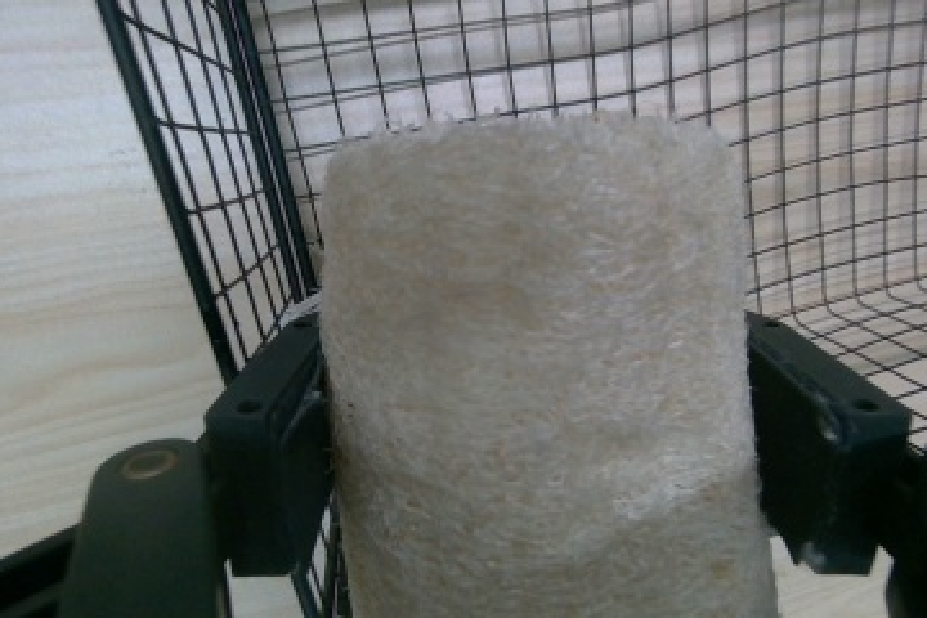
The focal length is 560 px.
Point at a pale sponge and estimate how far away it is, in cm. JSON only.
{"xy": [531, 305], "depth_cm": 6.5}
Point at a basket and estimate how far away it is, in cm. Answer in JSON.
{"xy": [856, 93], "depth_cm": 18.8}
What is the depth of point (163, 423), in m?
0.171
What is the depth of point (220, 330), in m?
0.072
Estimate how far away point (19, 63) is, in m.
0.141
